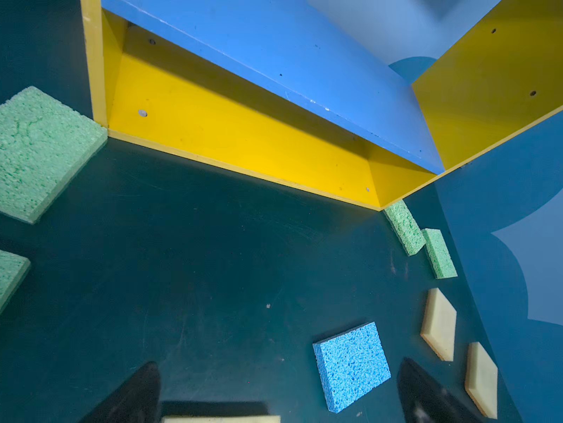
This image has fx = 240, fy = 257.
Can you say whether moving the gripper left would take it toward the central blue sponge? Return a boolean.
False
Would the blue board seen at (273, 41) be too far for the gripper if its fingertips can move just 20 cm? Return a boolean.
True
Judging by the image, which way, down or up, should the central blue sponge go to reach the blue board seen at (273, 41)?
Up.
